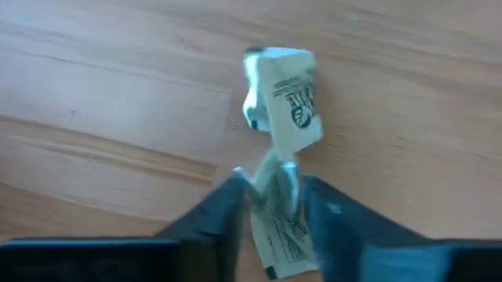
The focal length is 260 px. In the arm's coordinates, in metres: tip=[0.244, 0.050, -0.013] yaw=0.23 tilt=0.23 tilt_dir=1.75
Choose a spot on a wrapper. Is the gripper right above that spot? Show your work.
Wrapper: pixel (279, 205)
Spot straight below the gripper: (276, 187)
Offset right in the picture ≈ 0.000 m
Offset up in the picture ≈ -0.002 m
Picture right, in the arm's axes = (cos(yaw), sin(yaw)) = (cos(0.23), sin(0.23)) = (0.974, 0.228)
Picture up, in the arm's axes = (-sin(yaw), cos(yaw)) = (-0.228, 0.974)
Move = offset right × picture right + offset up × picture up = 0.000 × (0.974, 0.228) + (-0.002) × (-0.228, 0.974) = (0.000, -0.002) m
New position = tip + move = (0.244, 0.050) + (0.000, -0.002) = (0.244, 0.048) m
Distance to move = √(0.000² + (-0.002)²) = 0.002 m
Lined up (within 0.02 m)? 0.002 < 0.02, so yes
